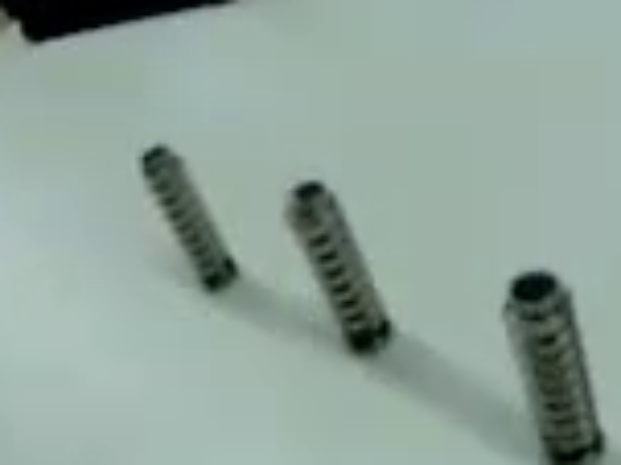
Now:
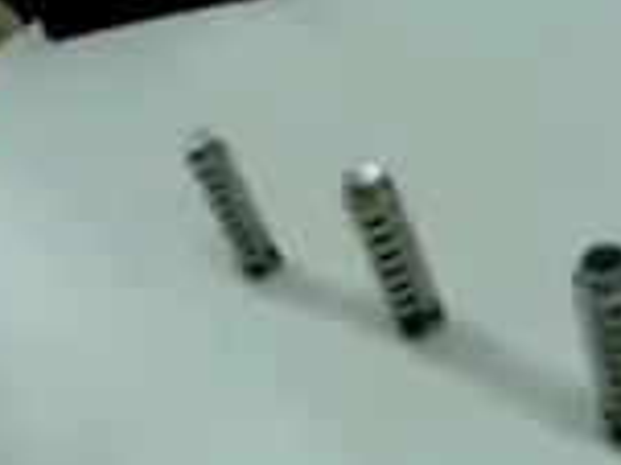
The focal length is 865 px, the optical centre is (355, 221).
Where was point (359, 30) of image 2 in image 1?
[329, 38]
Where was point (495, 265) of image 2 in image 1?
[446, 281]
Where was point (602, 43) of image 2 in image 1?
[567, 54]
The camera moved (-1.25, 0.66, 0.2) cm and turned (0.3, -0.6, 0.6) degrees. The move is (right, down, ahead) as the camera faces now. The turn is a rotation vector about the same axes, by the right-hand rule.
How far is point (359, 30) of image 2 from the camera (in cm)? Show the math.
Same point in image 1: (329, 38)
Lens distortion: small
With the camera's turn undone = (329, 38) rotated by (-0.3, 0.6, -0.6) degrees = (336, 43)
Shift in x = 336 - 359 = -23 px
Pixels from centre = 336 - 355 = -19 px
Depth = (focal length * move right - pixels from centre * move ahead) / shift = (865 * (-1.25) - (-19) * 0.2) / (-23) = (-1081.25 - (-3.8)) / (-23) = -1077.45 / (-23) = 46.8 cm
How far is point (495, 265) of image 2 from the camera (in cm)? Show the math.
Same point in image 1: (446, 281)
Lens distortion: small
With the camera's turn undone = (446, 281) rotated by (-0.3, 0.6, -0.6) degrees = (456, 285)
Shift in x = 456 - 495 = -39 px
Pixels from centre = 456 - 355 = 101 px
Depth = (focal length * move right - pixels from centre * move ahead) / shift = (865 * (-1.25) - 101 * 0.2) / (-39) = (-1081.25 - 20.2) / (-39) = -1101.45 / (-39) = 28.2 cm
